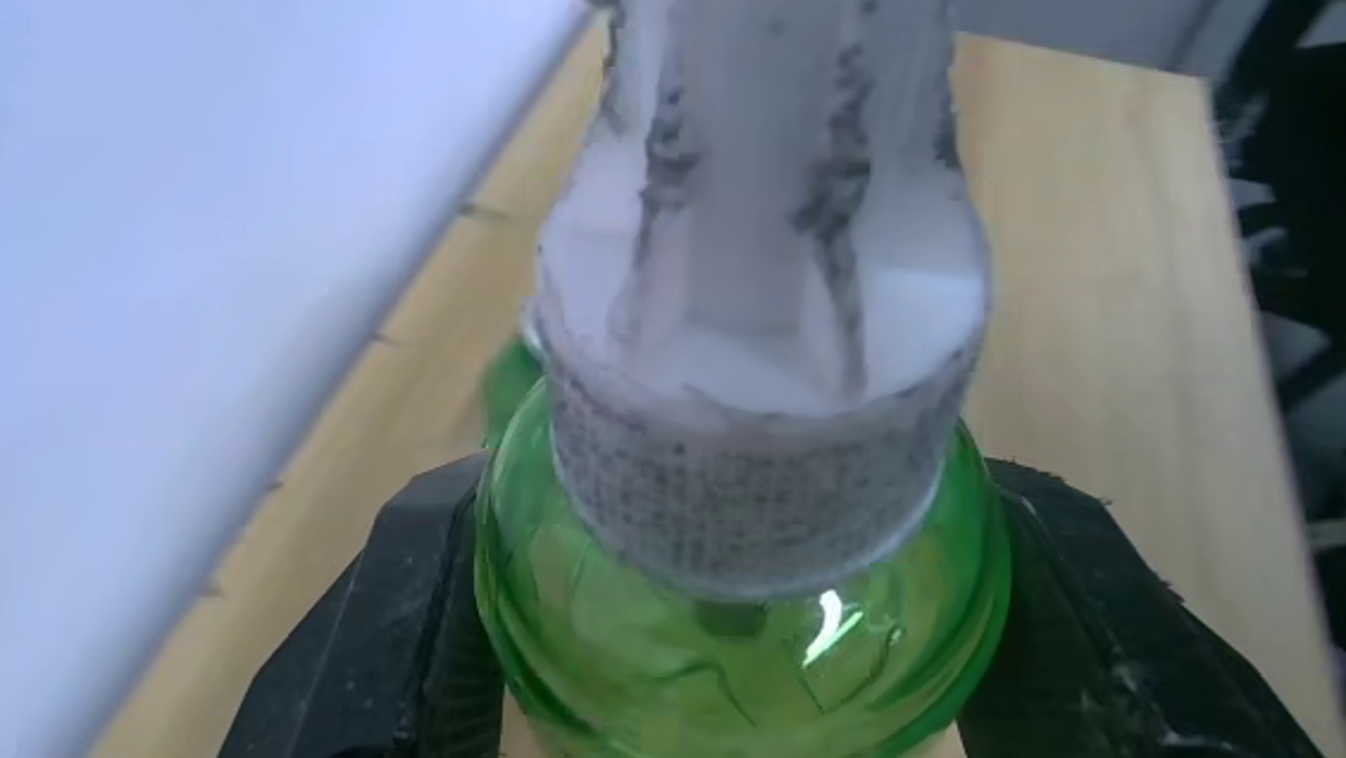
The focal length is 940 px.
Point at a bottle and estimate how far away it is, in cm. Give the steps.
Position in the image: (744, 563)
Edges: (539, 348), (977, 348)
Size in the image = 977 - 539 = 438 px
Physical size ≈ 2.6 cm
Depth = focal length * physical size / size in the image = 940 * 2.6 / 438 = 5.6 cm
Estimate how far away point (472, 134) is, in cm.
42.2
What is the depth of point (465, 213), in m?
0.382
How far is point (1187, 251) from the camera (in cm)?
36.5
